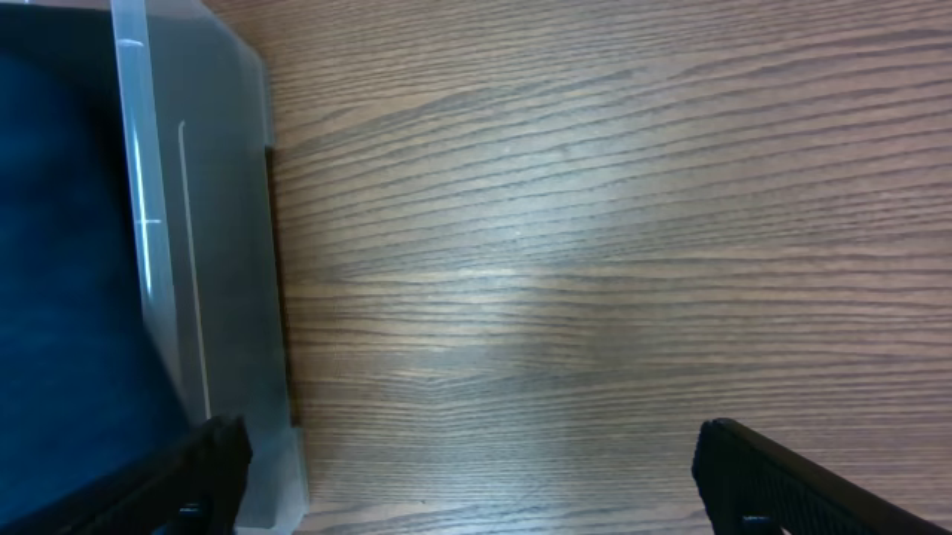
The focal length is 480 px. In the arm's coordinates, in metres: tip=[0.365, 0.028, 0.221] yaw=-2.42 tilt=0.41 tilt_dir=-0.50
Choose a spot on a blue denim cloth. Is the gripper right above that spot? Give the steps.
Blue denim cloth: pixel (91, 409)
Going straight down, the gripper lands at: (524, 302)
Offset right in the picture ~ -0.170 m
Offset up in the picture ~ -0.031 m
Picture right, in the arm's axes = (cos(yaw), sin(yaw)) = (cos(-2.42), sin(-2.42)) = (-0.751, -0.661)
Picture up, in the arm's axes = (-sin(yaw), cos(yaw)) = (0.661, -0.751)
Move = offset right * picture right + offset up * picture up = -0.170 * (-0.751, -0.661) + (-0.031) * (0.661, -0.751) = (0.107, 0.136) m
New position = tip + move = (0.365, 0.028) + (0.107, 0.136) = (0.472, 0.164) m
Distance to move = sqrt(0.107**2 + 0.136**2) = 0.173 m
Lined up (within 0.02 m)? 0.173 >= 0.02, so no
